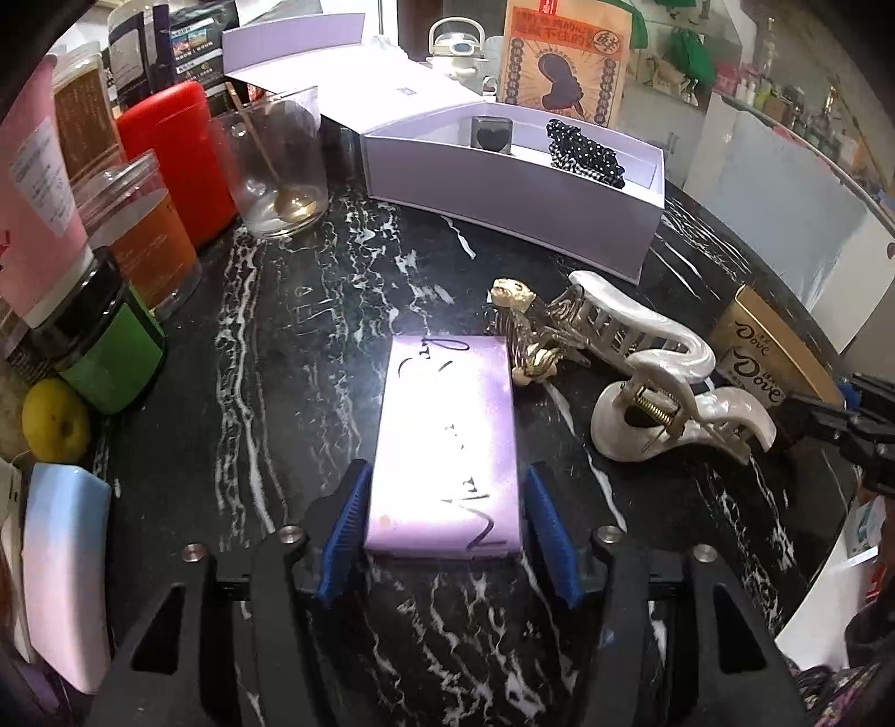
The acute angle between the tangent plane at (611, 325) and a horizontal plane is 76 degrees.
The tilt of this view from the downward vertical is 37 degrees.
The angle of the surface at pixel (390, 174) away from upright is 1 degree.
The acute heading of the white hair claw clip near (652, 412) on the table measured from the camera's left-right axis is 39 degrees.
